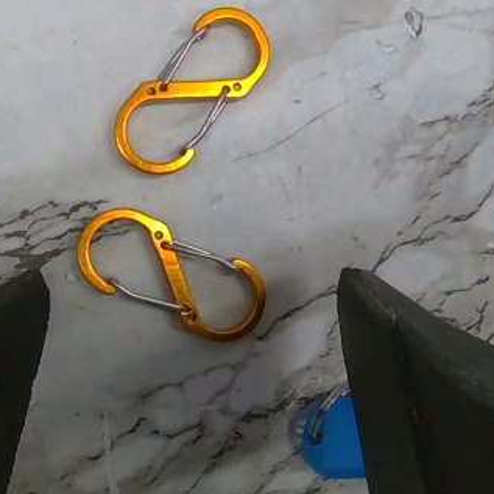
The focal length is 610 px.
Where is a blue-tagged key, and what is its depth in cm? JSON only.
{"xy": [332, 449], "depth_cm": 16.3}
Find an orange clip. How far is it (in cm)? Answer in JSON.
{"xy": [165, 247], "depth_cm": 15.5}
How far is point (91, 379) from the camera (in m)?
0.155
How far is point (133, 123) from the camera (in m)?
0.159
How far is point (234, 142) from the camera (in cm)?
16.6
